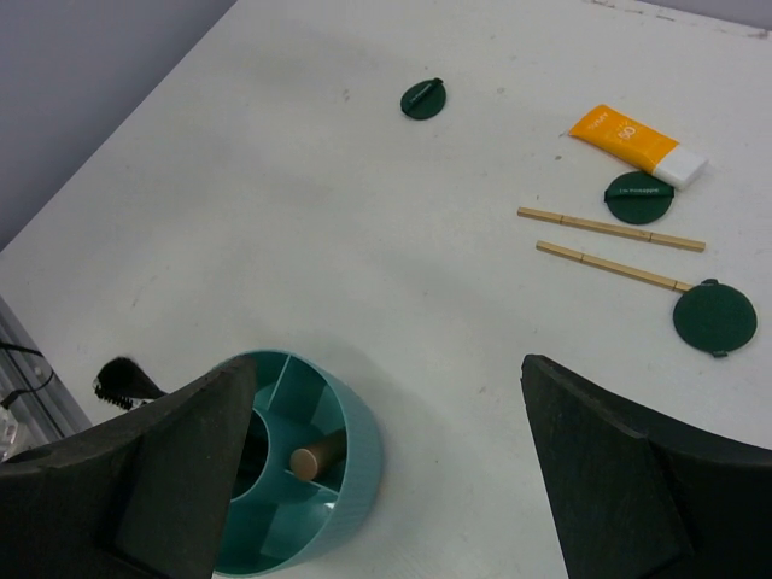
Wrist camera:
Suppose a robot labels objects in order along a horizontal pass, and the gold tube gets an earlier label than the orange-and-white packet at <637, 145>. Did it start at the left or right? left
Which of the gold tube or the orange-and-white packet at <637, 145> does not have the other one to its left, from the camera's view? the gold tube
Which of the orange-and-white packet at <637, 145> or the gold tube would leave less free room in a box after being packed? the orange-and-white packet
